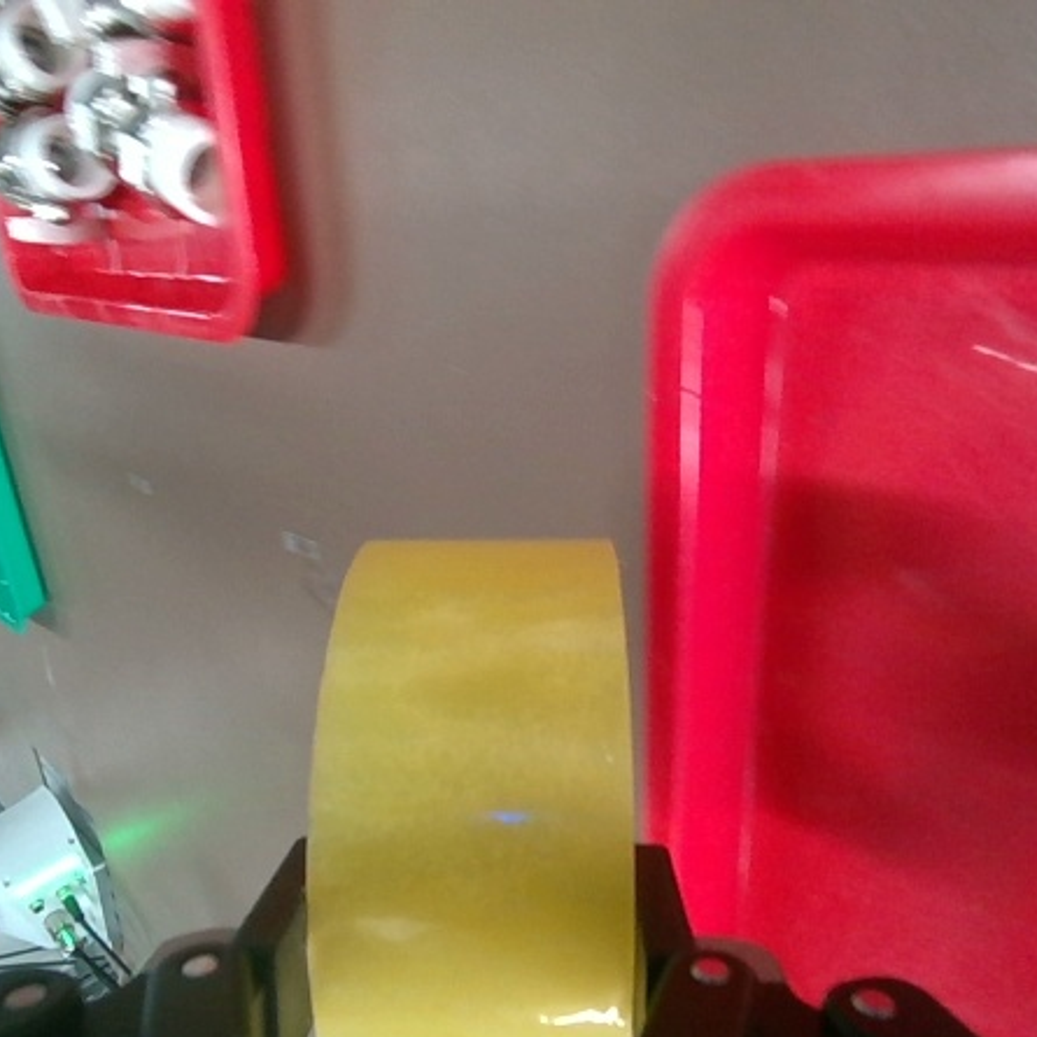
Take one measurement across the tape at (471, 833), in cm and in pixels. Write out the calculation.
Actual size ~ 5.1 cm
Edges: (311, 827), (632, 827)
Size in the image = 632 - 311 = 321 px
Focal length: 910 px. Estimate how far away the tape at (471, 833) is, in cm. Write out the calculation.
Distance = focal length * actual size / size in the image = 910 * 5.1 / 321 = 14.5 cm
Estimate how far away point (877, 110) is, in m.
0.217
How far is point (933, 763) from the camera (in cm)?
25.6
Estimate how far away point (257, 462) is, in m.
0.493
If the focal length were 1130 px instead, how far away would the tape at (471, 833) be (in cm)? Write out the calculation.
Distance = focal length * actual size / size in the image = 1130 * 5.1 / 321 = 18.0 cm
